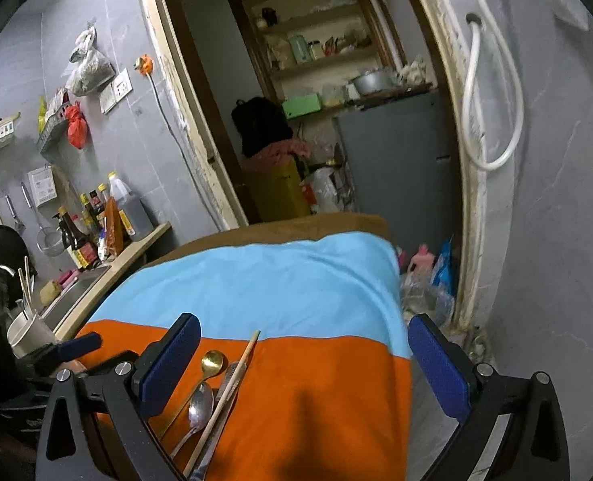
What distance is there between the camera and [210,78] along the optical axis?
1.565 meters

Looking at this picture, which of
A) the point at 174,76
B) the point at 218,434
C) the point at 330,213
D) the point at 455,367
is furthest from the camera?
the point at 174,76

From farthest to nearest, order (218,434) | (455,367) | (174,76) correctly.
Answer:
(174,76), (218,434), (455,367)

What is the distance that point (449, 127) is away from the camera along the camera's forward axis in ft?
1.795

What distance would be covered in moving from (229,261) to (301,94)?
1.742m

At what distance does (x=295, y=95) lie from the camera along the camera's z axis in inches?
65.42

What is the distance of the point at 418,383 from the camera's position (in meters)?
0.741

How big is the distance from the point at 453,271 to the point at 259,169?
4.152ft

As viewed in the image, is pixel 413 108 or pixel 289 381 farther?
pixel 413 108

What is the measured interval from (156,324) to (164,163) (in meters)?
0.561

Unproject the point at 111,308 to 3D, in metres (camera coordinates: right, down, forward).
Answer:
(-0.331, 0.119, 0.340)

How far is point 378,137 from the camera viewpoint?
0.839 meters

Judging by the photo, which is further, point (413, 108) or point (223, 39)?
point (223, 39)

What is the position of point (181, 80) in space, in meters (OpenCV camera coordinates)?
(-0.325, -0.453, 0.536)

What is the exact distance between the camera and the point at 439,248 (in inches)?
41.29

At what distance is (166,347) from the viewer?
3.10 inches

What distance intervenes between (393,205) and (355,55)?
127.6 centimetres

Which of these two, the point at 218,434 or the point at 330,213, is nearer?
the point at 218,434

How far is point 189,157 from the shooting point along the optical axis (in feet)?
2.097

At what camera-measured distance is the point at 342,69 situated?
1.498 meters

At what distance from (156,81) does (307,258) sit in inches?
26.59

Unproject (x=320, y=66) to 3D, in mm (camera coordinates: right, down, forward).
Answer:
(168, -1300, 1515)

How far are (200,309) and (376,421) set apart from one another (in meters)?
0.230
